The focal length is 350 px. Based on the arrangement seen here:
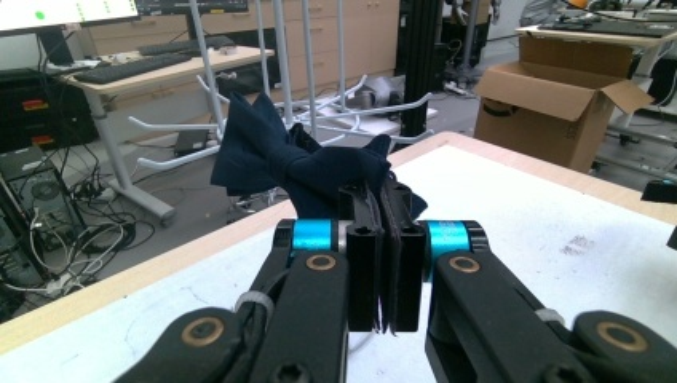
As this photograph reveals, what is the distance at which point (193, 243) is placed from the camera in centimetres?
47.9

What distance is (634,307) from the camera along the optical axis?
35.7 cm

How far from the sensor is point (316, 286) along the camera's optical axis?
0.064m

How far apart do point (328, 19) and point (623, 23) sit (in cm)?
197.6

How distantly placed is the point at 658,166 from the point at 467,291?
8.513 feet

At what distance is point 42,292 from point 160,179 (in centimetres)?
83.8

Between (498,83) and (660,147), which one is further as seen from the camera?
(660,147)

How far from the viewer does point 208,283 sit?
392 millimetres

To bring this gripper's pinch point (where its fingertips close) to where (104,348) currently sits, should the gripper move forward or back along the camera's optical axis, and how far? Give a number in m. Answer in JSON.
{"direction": "forward", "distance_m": 0.209}

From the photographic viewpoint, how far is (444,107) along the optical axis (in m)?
2.953

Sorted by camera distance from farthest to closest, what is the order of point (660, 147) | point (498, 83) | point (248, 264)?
point (660, 147) > point (498, 83) > point (248, 264)

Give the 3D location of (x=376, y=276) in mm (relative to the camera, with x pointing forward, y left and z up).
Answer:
(84, -9, -21)

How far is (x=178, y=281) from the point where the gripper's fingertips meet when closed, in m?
0.353

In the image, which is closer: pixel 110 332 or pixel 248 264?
pixel 110 332

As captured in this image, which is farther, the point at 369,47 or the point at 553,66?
the point at 369,47

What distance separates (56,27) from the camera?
1.256 m

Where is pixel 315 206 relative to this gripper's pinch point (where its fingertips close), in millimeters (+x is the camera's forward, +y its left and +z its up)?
(24, 19, 1)

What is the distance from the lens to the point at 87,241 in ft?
4.603

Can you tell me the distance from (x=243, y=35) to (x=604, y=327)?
8.980 ft

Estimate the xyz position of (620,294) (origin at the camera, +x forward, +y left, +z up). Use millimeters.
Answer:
(370, -303, -111)

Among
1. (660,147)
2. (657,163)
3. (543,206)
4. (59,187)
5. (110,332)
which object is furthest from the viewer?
(660,147)

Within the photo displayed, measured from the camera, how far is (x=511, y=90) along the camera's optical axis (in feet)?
5.377

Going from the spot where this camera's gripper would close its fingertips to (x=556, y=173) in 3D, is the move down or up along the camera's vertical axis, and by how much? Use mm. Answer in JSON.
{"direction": "up", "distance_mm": 41}

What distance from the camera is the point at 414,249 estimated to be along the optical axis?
0.271 feet

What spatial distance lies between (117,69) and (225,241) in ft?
3.696

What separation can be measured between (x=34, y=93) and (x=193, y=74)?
56.62 inches

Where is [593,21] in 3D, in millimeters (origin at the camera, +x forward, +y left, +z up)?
(1825, -1351, 904)
